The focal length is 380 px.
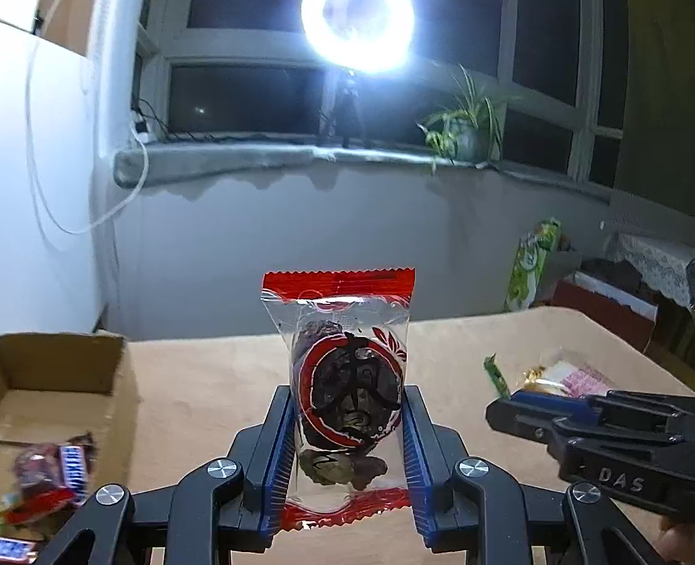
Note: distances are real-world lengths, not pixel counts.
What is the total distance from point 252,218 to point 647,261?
4.393ft

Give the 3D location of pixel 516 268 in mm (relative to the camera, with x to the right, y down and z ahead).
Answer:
(528, -46, 1108)

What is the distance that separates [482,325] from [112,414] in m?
0.469

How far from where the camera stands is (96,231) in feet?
2.155

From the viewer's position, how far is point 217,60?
126.6 cm

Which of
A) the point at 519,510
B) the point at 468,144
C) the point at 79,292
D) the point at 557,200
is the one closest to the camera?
the point at 519,510

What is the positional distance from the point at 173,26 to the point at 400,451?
1630 millimetres

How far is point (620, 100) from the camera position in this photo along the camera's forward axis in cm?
178.5

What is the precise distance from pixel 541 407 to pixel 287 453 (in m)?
0.151

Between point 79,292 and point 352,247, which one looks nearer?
point 79,292

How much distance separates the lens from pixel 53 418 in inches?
9.85

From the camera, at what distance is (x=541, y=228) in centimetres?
105.2

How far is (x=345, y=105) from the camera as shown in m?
0.845

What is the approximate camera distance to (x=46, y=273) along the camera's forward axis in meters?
0.433

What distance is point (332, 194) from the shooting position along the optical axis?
2.746 feet

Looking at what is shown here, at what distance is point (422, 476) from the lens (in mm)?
76

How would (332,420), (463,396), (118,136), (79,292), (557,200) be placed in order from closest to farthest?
1. (332,420)
2. (463,396)
3. (79,292)
4. (118,136)
5. (557,200)

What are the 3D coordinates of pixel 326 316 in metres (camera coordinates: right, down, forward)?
(-0.006, 0.010, 0.115)

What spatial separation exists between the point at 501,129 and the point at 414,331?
1.730 m

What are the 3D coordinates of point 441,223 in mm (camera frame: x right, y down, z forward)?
(244, -155, 960)

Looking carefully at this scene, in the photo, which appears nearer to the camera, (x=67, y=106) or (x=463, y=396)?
(x=463, y=396)

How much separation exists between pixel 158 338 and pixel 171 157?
0.421m

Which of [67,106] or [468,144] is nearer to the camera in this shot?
[67,106]
